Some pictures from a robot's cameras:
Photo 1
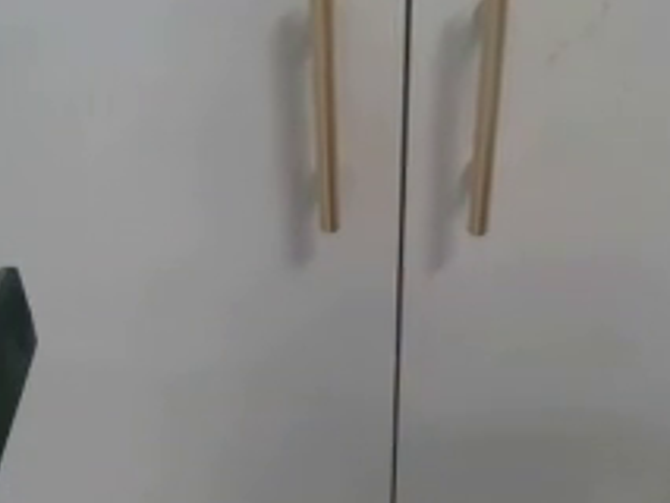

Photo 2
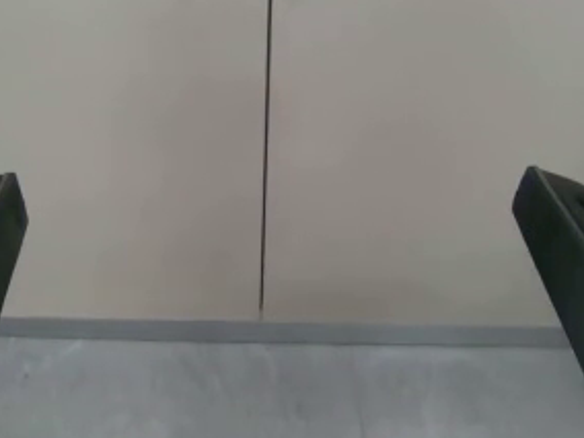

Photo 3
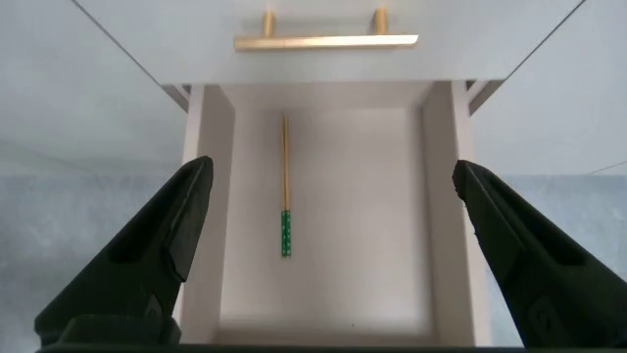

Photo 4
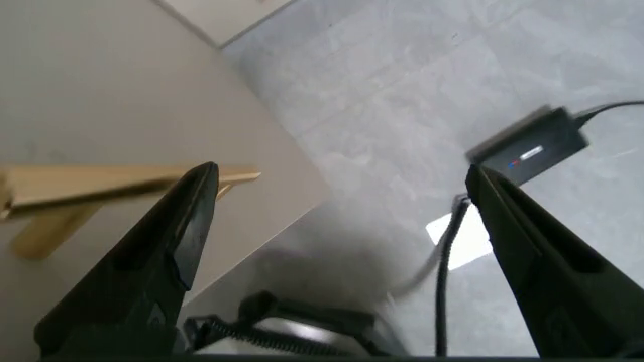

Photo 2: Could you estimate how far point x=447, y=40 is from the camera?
0.525 m
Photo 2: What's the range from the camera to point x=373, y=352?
0.873 m
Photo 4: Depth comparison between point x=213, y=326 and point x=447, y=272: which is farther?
point x=447, y=272
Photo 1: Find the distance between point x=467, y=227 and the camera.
0.550 m
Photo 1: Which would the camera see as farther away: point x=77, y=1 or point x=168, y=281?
point x=168, y=281
